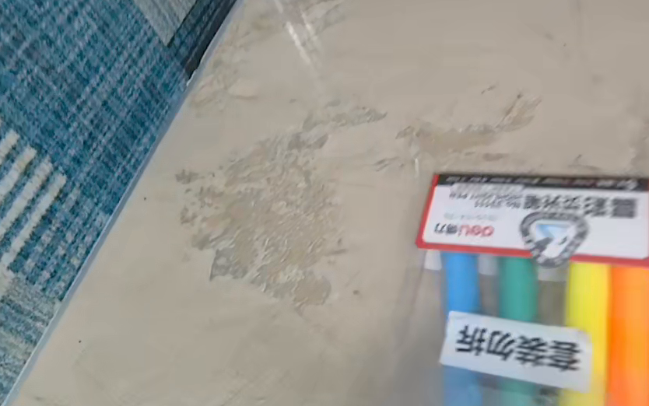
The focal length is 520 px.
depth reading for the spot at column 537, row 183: 208 mm.
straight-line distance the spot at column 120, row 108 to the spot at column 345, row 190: 240 mm.
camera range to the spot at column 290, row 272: 257 mm.
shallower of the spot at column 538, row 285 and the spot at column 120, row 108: The spot at column 538, row 285.
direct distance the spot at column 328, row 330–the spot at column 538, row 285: 93 mm.
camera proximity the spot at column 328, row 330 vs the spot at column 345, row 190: The spot at column 328, row 330.
